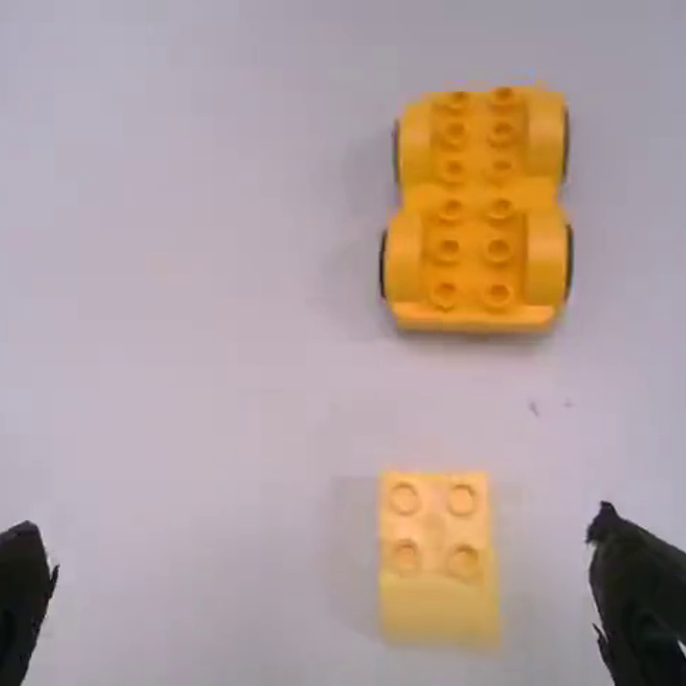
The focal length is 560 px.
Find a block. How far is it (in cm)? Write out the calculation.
Position in the image: (438, 559)
Edges: (438, 472), (438, 640)
Span in pixels = 640 − 472 = 168 px
Actual span ≈ 4.8 cm
Depth = focal length × actual span ÷ span in pixels = 560 × 4.8 ÷ 168 = 16.0 cm
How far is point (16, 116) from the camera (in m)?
0.31
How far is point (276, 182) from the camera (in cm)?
24.3
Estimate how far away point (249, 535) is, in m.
0.19
